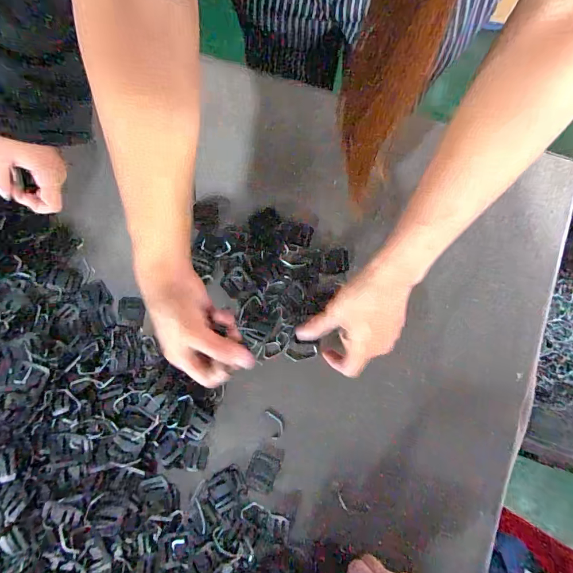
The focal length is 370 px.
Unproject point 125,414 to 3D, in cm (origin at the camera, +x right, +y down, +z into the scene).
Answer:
(-17.2, 13.7, 39.4)

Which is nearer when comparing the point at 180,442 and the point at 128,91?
the point at 128,91

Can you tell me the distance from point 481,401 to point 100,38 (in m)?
0.481

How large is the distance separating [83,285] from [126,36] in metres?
0.283

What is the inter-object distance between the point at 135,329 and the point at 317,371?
0.706 feet

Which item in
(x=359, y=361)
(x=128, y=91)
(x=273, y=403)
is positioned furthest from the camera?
(x=273, y=403)

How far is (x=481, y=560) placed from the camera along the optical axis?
378mm

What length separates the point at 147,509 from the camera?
38.6cm

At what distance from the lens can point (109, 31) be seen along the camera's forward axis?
0.251 metres

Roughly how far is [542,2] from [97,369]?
1.590ft

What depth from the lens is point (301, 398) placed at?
415 mm

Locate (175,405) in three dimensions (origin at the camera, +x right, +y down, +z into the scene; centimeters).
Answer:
(-11.9, 12.8, 39.8)

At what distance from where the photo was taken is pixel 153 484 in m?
0.391

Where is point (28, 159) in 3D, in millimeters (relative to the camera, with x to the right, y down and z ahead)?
(-266, -131, 381)

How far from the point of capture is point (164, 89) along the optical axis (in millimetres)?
280

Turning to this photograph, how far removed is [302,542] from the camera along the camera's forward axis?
0.380 meters

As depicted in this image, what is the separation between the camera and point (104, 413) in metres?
0.392

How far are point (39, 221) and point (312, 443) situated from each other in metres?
0.414

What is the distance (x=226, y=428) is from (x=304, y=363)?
11.0 centimetres

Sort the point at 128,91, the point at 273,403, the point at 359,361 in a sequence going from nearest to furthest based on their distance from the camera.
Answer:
the point at 128,91
the point at 359,361
the point at 273,403

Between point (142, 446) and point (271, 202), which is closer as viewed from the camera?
point (142, 446)

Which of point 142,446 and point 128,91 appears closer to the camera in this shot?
point 128,91

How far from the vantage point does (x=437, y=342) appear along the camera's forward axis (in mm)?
427
